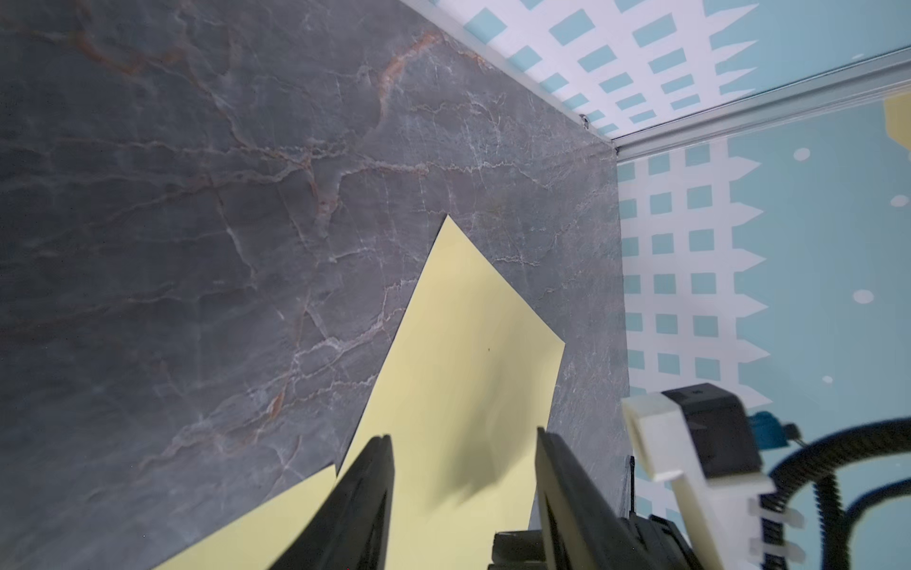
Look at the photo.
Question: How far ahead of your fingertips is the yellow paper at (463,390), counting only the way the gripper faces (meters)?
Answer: 0.092 meters

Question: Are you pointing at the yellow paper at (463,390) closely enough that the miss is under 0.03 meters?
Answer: no

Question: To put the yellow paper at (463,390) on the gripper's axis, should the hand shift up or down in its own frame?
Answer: down

